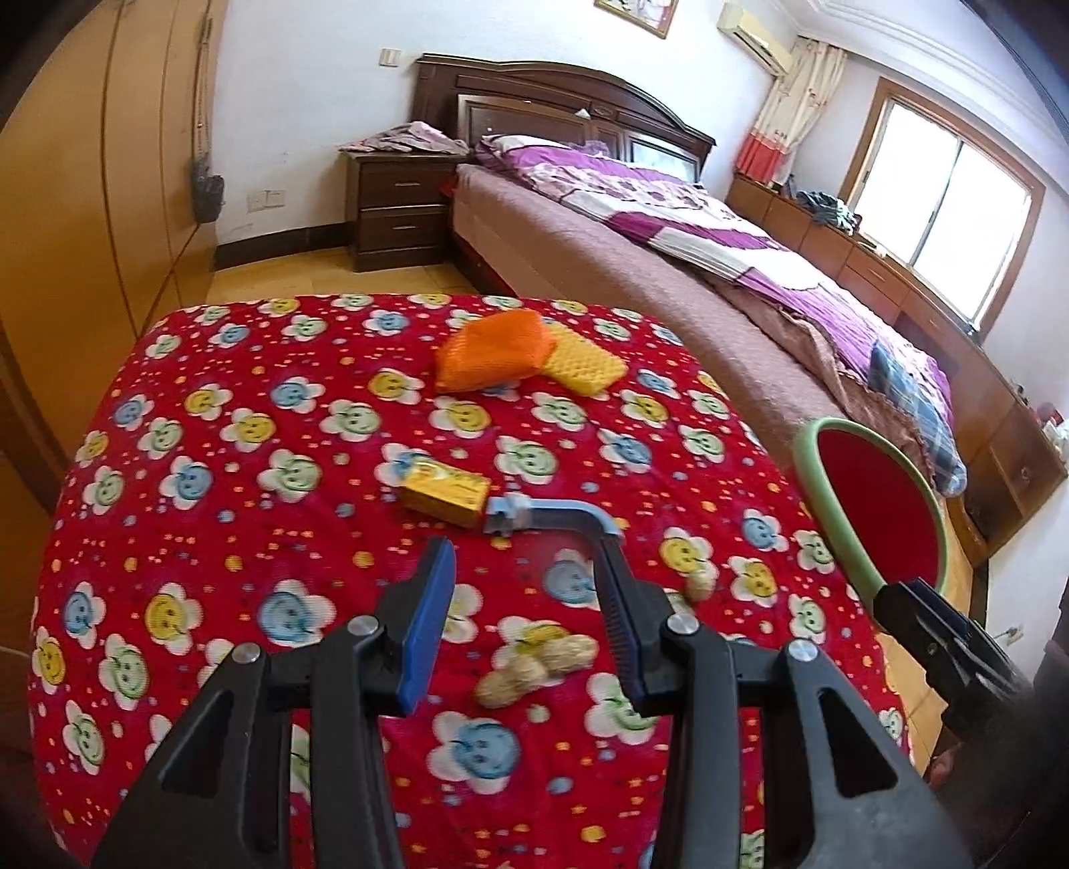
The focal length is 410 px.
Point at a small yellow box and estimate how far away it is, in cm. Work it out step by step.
Position in the image: (447, 493)
Opposite edges: (405, 479), (484, 505)
Span in pixels = √((484 − 405)² + (505 − 479)²) = 83 px
True span ≈ 4.3 cm
Distance from the camera = focal length × true span / span in pixels = 410 × 4.3 / 83 = 21.2 cm
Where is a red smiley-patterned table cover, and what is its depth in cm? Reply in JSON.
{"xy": [228, 508], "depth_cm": 18.2}
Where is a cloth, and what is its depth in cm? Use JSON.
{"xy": [406, 137], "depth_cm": 126.8}
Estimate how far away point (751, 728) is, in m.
0.155
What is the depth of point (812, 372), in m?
0.706
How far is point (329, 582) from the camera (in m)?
0.173
